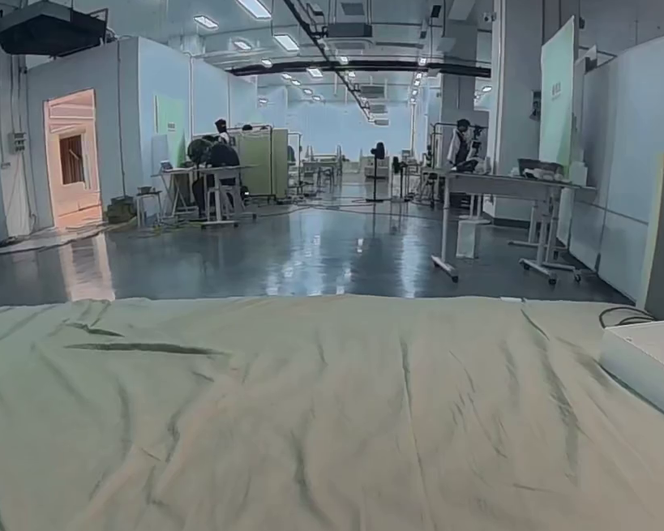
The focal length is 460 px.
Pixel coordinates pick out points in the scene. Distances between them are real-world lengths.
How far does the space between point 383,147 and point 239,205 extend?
2.221 metres

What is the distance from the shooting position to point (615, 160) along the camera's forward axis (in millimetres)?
3058

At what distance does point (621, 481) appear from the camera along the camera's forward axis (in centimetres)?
37.4

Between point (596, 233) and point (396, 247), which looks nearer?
point (596, 233)

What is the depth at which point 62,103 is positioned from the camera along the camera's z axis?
6.941 meters

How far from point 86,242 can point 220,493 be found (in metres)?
5.996

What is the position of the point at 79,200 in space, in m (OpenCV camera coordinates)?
(-4.228, -1.328, 7.245)

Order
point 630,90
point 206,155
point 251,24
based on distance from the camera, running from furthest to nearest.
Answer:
1. point 251,24
2. point 206,155
3. point 630,90

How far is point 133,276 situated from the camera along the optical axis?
369.4 centimetres

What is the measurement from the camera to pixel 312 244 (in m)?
4.404

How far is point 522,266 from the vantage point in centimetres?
369.7

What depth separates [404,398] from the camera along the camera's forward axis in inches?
22.00

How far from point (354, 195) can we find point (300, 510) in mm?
6558

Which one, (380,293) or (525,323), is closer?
(525,323)

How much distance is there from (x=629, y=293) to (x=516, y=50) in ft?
13.134

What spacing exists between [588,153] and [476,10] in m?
4.279

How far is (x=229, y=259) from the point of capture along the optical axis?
402.6cm

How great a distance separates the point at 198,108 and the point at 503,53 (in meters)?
4.644

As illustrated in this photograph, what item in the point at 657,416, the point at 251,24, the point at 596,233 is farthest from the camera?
the point at 251,24

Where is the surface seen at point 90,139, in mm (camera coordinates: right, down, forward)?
(-3966, -2329, 7090)

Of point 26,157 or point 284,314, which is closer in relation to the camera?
point 284,314

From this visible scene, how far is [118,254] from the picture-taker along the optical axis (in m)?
4.634

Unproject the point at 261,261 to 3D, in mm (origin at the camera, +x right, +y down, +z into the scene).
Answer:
(-586, -46, 3882)
